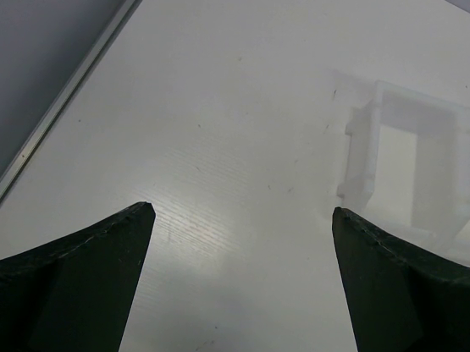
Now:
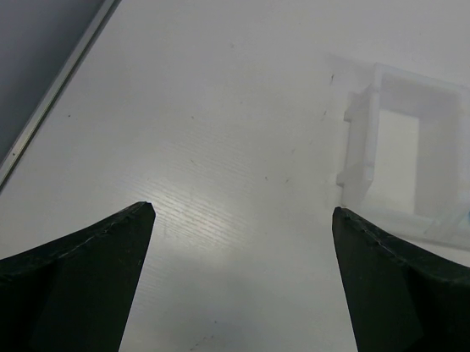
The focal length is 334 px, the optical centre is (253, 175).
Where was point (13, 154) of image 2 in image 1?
[23, 156]
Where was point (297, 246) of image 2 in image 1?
[298, 255]
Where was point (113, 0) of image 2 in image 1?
[126, 11]
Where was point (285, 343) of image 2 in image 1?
[284, 351]
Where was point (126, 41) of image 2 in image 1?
[137, 51]
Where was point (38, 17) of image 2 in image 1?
[54, 25]
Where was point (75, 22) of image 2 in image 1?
[88, 30]
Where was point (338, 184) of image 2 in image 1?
[338, 195]
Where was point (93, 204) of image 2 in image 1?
[99, 207]
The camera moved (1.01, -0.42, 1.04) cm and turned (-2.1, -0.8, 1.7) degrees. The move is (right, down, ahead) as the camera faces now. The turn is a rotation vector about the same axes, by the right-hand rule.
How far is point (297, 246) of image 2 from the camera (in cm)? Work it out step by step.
Same point in image 1: (298, 255)
Lens distortion: small
Without the rotation = (298, 255) rotated by (2.1, 0.8, -1.7) degrees = (305, 241)
Parallax in x = 305 - 297 = 8 px, too small to triangulate
Depth by eye ≈ 39.2 cm
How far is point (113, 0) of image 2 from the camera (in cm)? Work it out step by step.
Same point in image 1: (126, 11)
Lens distortion: small
Without the rotation = (126, 11) rotated by (2.1, 0.8, -1.7) degrees = (124, 0)
Parallax in x = 124 - 113 = 11 px
Pixels from centre = 124 - 253 = -129 px
Depth = (focal length · move right - pixels from centre · move ahead) / parallax = (334 · 1.01 - (-129) · 1.04) / 11 = (337.34 - (-134.16)) / 11 = 471.5 / 11 = 42.9 cm
